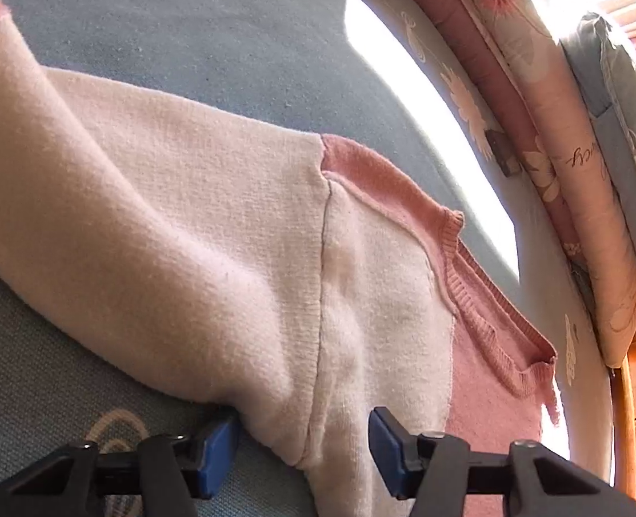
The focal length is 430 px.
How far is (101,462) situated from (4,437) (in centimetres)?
3.9

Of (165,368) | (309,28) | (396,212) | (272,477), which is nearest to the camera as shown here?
(165,368)

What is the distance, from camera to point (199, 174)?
0.15 metres

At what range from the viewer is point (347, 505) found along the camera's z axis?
151 millimetres

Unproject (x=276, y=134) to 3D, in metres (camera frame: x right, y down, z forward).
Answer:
(-0.019, -0.058, 0.194)

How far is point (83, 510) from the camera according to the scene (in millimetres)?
57

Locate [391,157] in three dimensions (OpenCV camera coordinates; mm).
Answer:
(54, -75, 306)

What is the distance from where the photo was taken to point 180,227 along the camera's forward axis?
139 millimetres

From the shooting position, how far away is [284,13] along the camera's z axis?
27.6 centimetres

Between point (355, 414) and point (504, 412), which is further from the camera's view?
point (504, 412)

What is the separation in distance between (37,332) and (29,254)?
0.078 feet

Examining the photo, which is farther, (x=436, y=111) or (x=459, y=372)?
(x=436, y=111)

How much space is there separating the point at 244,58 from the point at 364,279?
0.465 feet

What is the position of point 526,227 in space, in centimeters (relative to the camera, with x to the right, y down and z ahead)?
(30.4, -5.3, 57.2)

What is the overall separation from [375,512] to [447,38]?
0.71 m

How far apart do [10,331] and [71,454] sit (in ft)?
0.15

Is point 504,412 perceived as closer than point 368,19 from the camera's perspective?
Yes

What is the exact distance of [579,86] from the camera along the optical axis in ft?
1.99

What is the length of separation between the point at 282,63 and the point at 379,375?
19.3 centimetres

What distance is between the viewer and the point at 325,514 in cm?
15.1

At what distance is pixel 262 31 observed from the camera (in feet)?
0.81

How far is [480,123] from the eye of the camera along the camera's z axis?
574 millimetres

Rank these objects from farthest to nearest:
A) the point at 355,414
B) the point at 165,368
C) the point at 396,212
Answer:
the point at 396,212 → the point at 355,414 → the point at 165,368
